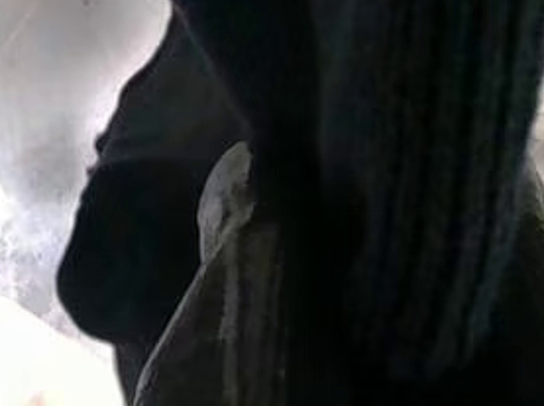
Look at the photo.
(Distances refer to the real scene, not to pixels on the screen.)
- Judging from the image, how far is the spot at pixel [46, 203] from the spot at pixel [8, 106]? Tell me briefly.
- Roughly 9.9 centimetres.
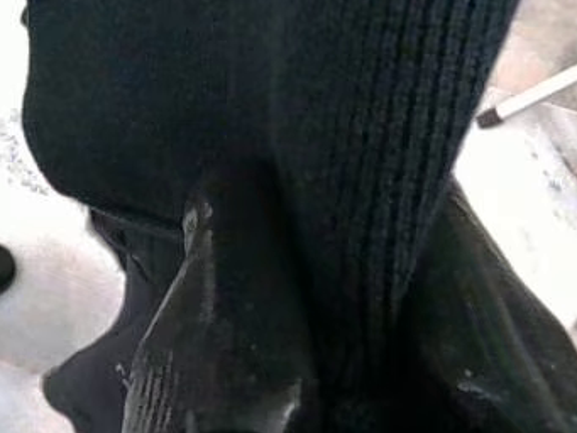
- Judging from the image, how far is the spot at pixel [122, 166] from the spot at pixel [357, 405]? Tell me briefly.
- Roughly 7.9 centimetres.
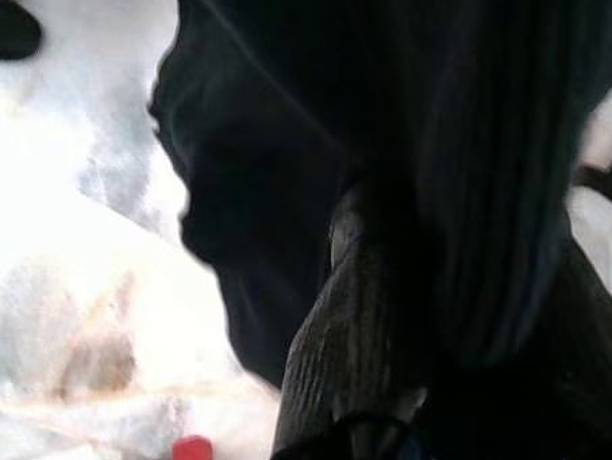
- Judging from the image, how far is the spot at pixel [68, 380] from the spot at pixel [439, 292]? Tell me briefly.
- Roughly 85.8 centimetres.
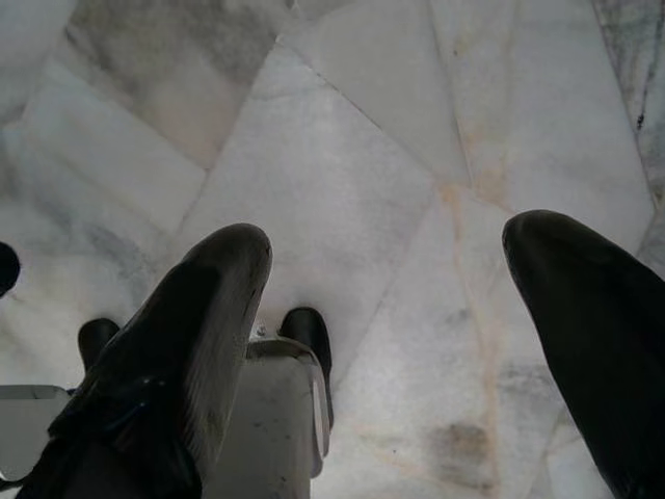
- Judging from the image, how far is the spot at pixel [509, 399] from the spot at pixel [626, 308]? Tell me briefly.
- Roughly 66.6 centimetres.
